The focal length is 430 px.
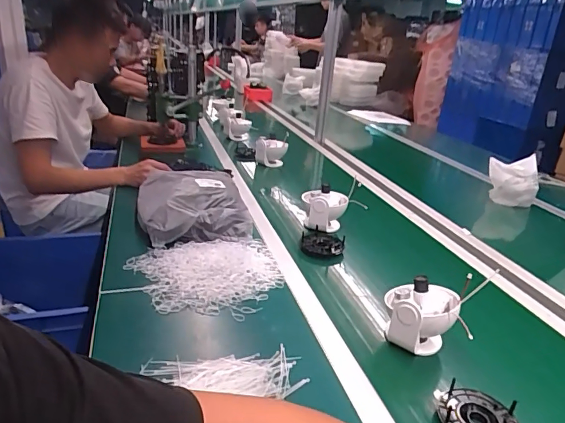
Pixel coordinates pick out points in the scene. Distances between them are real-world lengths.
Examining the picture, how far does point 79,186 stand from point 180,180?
31.7 centimetres

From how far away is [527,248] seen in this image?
1.394 metres

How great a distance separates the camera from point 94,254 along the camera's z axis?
1.270 m

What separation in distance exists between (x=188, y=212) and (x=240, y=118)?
0.948m

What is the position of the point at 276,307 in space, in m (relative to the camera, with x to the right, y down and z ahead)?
(-0.010, 0.170, 0.773)

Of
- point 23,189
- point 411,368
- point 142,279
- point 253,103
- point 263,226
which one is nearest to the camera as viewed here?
point 411,368

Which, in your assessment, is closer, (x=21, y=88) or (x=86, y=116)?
(x=21, y=88)

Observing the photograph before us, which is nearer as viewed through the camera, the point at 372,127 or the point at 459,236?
the point at 459,236

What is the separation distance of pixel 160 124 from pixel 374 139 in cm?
149.6

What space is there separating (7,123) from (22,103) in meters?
0.093

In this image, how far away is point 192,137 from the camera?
5.097 feet

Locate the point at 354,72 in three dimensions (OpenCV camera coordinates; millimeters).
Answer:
(464, -897, 2799)

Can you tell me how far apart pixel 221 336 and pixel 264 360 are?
91 millimetres

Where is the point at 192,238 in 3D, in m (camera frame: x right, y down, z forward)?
(-0.199, 0.060, 0.961)

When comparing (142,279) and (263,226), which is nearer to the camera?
(142,279)

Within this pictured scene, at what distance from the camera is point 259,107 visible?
2456 millimetres

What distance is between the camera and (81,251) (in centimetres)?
127.8

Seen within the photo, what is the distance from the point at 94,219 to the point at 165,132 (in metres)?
0.370

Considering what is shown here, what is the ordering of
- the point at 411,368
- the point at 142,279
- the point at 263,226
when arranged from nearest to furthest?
the point at 411,368, the point at 142,279, the point at 263,226

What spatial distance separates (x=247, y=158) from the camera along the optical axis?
163.3 centimetres

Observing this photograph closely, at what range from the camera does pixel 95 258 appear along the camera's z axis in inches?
50.29

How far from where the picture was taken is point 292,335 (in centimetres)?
69.2

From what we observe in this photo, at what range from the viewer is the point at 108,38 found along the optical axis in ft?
4.042
